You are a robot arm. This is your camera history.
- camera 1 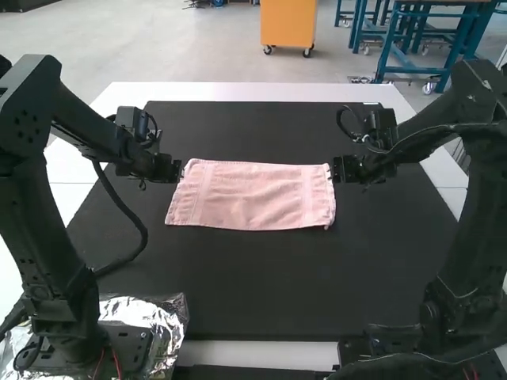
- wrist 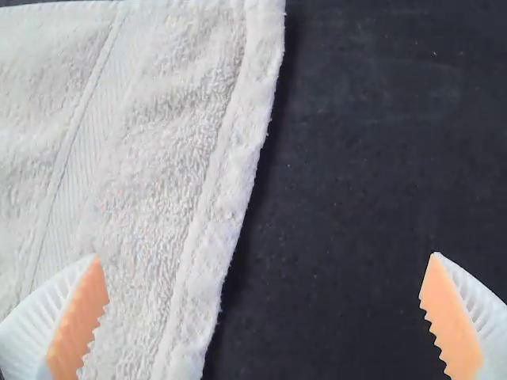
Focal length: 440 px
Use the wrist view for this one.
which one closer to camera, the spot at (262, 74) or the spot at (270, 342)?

the spot at (270, 342)

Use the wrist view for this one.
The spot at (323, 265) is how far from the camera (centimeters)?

approx. 16.6 cm

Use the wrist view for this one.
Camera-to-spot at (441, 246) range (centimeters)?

approx. 16.3 cm

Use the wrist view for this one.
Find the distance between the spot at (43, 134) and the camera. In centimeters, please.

approx. 19.0 cm

